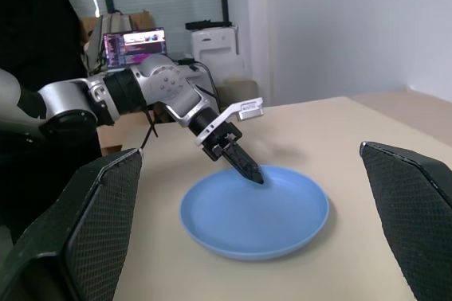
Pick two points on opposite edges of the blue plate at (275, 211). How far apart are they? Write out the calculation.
Actual size ≈ 17.8 cm
Edge pixels: (181, 219), (328, 208)
Apparent size = √((328 - 181)² + (219 - 208)²) = 147 px
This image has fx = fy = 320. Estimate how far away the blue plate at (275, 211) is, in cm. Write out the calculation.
Distance from the camera = focal length · actual size / apparent size = 320 · 17.8 / 147 = 38.7 cm
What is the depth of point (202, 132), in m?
0.463
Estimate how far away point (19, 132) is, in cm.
36.0
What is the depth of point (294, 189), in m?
0.441
